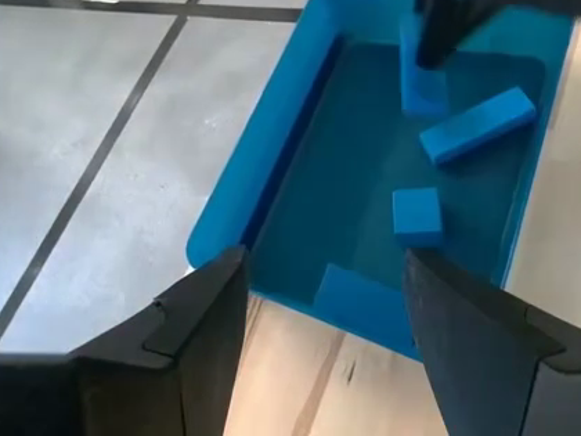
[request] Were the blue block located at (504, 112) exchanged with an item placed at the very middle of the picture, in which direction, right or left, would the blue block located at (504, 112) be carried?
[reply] Left.
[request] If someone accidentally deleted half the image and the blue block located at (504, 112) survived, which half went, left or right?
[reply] Left.
